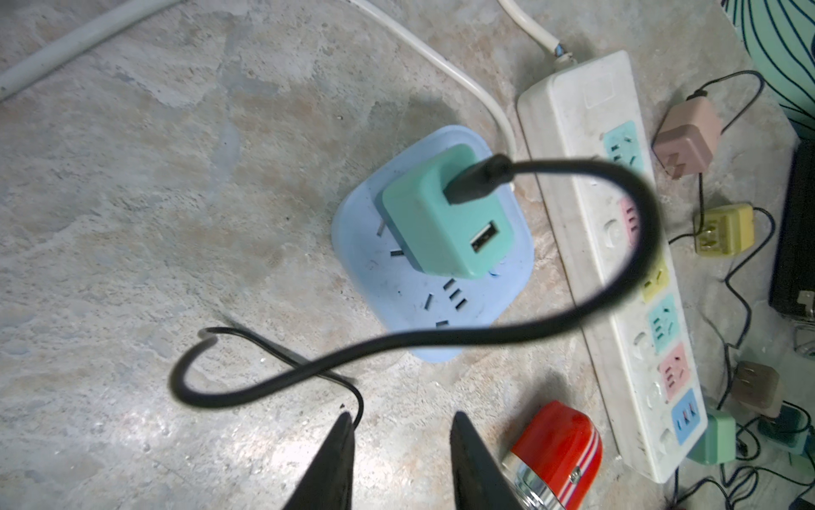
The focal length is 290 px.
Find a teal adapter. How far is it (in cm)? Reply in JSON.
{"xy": [456, 239], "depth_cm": 9.4}
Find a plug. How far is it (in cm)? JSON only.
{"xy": [686, 140], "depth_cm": 23.2}
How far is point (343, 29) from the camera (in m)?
0.150
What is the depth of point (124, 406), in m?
0.124
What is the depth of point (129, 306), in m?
0.123
